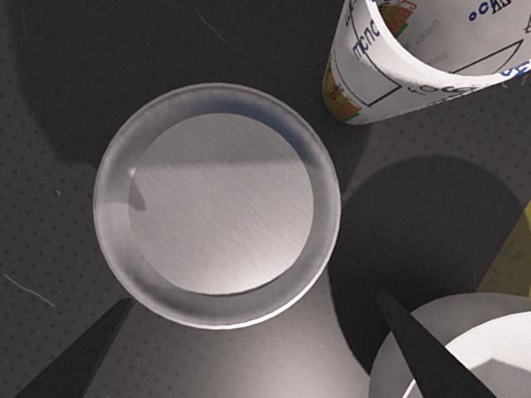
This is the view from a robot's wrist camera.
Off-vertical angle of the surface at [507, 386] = 47 deg
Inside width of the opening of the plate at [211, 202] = 13 centimetres
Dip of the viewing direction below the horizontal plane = 87 deg
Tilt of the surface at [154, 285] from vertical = 46 deg
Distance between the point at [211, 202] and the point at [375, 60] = 11 centimetres
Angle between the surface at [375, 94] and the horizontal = 84 deg
